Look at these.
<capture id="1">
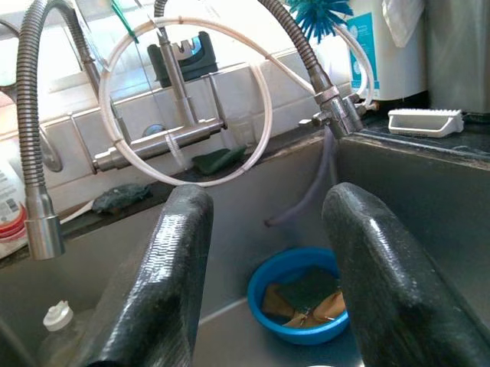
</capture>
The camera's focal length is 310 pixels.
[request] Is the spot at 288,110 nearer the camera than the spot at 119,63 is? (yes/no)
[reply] No
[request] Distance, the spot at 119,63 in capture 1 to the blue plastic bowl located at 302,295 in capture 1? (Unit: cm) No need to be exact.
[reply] 43 cm
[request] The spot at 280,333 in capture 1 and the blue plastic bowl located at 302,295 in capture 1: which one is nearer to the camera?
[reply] The spot at 280,333 in capture 1
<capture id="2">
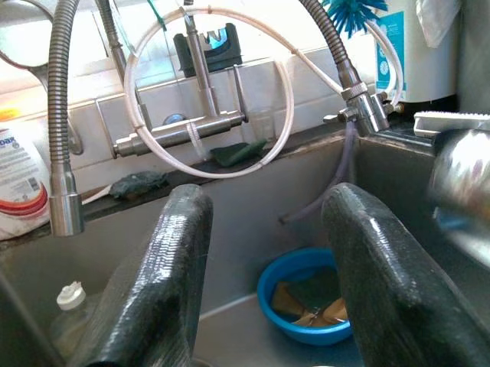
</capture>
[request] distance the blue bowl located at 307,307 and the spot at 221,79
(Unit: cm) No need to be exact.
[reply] 35 cm
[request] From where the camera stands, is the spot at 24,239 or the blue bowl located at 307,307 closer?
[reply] The spot at 24,239
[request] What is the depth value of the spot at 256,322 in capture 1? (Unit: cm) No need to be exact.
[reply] 46 cm
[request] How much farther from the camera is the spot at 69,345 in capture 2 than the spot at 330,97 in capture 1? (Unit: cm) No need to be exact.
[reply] 5 cm
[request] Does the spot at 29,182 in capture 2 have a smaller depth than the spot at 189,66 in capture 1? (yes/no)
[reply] Yes
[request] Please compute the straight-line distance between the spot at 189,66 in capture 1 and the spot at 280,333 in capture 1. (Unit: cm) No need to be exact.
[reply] 39 cm
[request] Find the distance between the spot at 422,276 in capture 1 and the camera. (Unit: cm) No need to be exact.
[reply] 6 cm
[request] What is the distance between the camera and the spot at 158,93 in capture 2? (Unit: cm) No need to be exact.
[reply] 44 cm
